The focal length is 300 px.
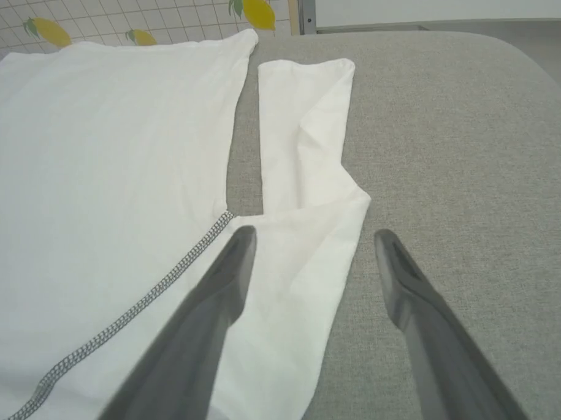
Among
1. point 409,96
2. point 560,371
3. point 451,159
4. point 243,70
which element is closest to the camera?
point 560,371

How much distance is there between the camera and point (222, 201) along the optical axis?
0.232 meters

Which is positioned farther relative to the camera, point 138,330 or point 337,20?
point 337,20

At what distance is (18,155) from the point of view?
285 mm

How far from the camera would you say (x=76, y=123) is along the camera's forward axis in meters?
0.303

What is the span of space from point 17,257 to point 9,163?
10.9 cm

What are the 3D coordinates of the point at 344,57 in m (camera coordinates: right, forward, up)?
(0.074, 0.340, 0.175)

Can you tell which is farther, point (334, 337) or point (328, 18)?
point (328, 18)

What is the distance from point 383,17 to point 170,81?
92.8cm

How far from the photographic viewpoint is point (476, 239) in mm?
200

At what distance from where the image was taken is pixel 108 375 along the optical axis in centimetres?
17.7

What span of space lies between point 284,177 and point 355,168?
58 mm

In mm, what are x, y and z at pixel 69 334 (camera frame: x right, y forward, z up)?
(-129, 191, -76)

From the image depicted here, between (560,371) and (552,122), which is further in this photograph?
(552,122)

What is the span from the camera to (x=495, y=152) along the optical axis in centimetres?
24.3

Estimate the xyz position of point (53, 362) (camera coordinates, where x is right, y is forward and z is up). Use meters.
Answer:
(-0.134, 0.184, -0.091)

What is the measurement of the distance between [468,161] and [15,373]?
13.64 inches

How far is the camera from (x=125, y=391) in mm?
57

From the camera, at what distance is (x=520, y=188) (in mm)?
221

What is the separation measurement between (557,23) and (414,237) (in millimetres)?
1449

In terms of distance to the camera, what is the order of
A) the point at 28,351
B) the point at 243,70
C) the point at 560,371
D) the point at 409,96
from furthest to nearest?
the point at 243,70 → the point at 409,96 → the point at 28,351 → the point at 560,371

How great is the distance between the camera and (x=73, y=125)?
0.992ft
